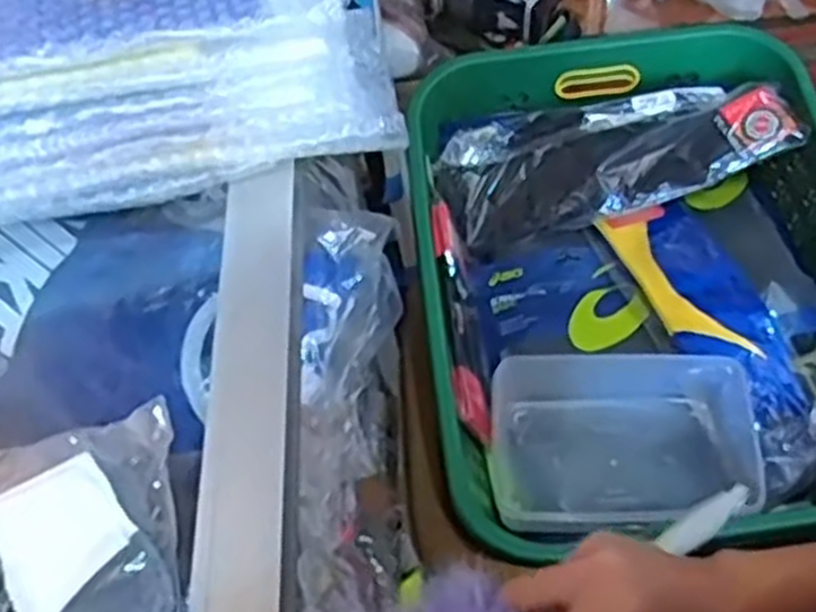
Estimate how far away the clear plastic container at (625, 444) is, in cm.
79.6
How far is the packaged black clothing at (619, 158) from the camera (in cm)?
98.5
